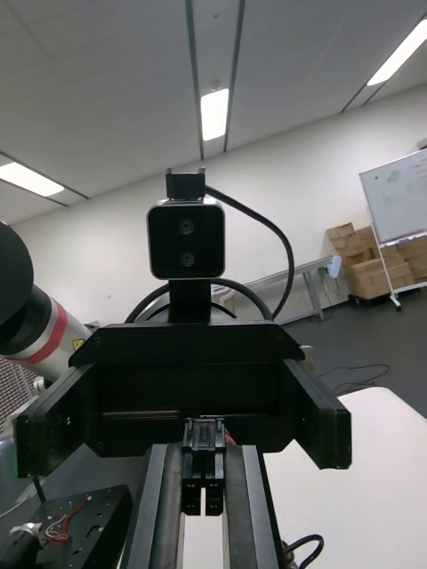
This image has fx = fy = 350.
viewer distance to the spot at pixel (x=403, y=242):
429.9 centimeters
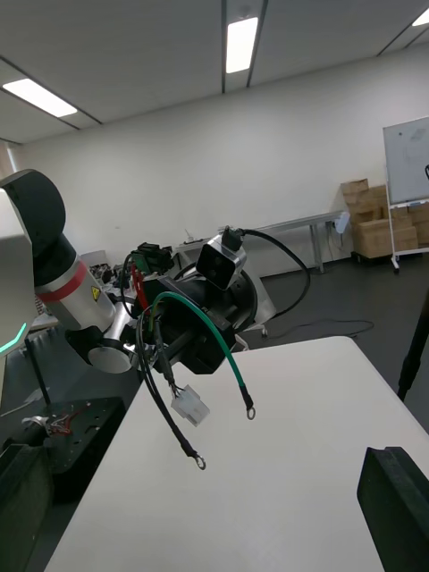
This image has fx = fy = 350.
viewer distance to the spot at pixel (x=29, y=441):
171.7 centimeters
